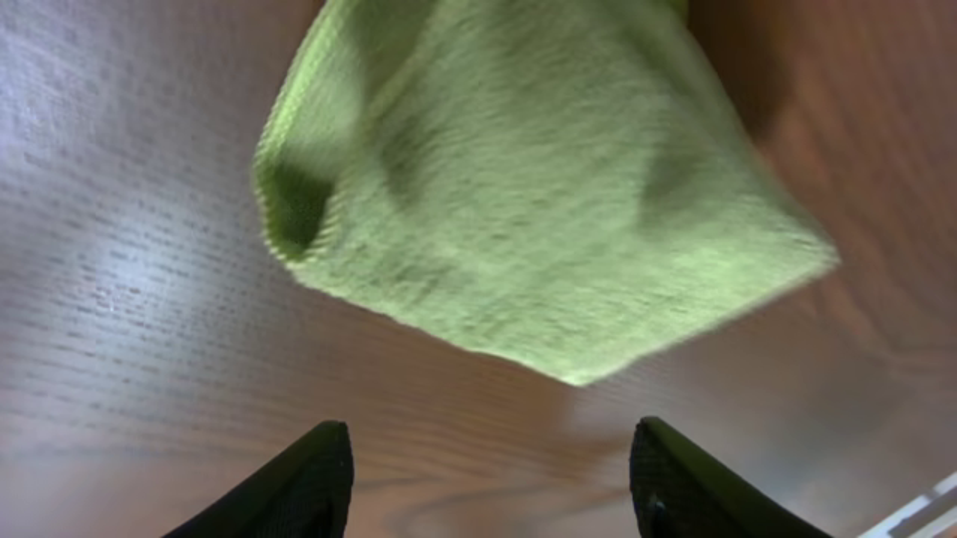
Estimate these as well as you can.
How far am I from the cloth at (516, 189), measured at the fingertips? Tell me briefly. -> Distance from the fingertips to the cloth: 5.8 centimeters.
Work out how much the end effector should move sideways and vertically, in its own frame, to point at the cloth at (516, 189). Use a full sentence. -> Go 0.9 centimeters right and 3.8 centimeters up.
